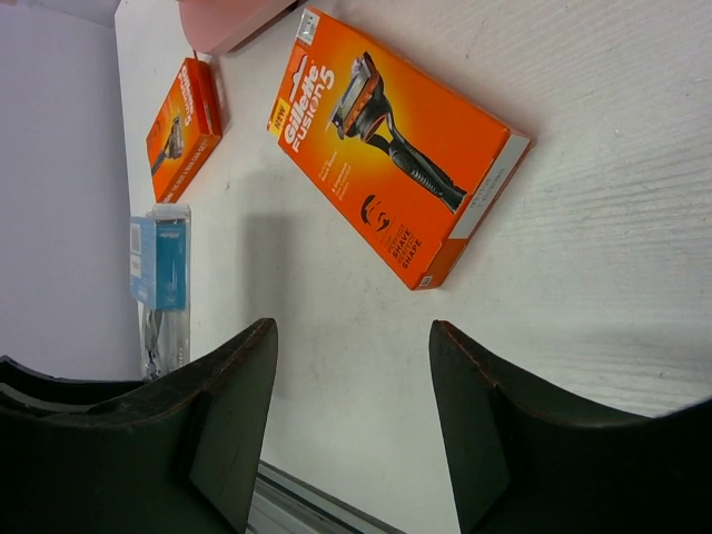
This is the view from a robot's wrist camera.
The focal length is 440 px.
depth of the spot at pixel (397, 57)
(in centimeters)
25.0

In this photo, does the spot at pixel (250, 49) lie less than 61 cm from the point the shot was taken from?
yes

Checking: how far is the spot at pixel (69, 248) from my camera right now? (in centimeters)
74.8

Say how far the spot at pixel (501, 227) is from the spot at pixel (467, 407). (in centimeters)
15.1

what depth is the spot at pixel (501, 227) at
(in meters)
0.228

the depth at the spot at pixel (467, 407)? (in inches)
3.8

